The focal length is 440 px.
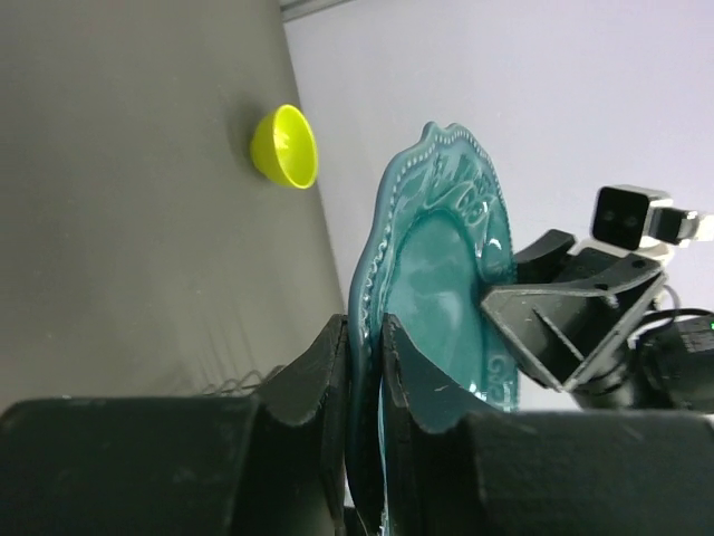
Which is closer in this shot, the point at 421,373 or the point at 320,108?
the point at 421,373

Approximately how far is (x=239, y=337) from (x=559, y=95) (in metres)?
0.57

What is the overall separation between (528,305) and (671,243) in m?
0.13

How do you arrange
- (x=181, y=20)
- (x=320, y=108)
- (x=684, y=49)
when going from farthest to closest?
(x=320, y=108) > (x=684, y=49) > (x=181, y=20)

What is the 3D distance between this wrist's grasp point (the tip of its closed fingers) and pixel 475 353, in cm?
11.7

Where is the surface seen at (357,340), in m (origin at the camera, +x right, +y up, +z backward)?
(-0.001, -0.019, -0.118)

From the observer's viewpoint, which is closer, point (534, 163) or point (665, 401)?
point (665, 401)

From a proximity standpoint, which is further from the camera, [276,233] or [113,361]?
[276,233]

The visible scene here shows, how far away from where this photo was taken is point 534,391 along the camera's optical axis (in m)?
0.75

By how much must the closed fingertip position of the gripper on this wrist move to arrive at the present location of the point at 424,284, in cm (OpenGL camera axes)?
(2.7, 1.2, -4.9)

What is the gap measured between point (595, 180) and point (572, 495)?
73.8 cm

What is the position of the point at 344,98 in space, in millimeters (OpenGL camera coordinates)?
(-32, 292, -746)

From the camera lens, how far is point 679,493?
3.0 cm

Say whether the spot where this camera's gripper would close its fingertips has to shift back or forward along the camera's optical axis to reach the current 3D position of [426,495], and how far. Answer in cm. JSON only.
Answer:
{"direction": "back", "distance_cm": 9.2}

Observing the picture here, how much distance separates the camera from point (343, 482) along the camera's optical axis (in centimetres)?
10.6

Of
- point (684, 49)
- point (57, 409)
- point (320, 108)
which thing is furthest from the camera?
point (320, 108)

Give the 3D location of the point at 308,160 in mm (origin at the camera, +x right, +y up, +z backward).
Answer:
(-79, 157, -633)

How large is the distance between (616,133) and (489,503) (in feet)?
2.43

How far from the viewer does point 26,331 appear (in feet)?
1.03

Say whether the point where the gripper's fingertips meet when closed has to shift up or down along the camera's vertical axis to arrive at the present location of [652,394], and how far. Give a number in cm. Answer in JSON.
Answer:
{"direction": "down", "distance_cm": 7.2}

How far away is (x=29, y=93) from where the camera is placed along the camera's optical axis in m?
0.33

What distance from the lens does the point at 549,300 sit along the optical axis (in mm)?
245

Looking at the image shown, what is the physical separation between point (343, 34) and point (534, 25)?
0.978 ft

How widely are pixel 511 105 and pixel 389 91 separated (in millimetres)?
196

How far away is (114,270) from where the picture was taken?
0.38 m

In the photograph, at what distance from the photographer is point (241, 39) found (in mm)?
589

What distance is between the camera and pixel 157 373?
41.8cm
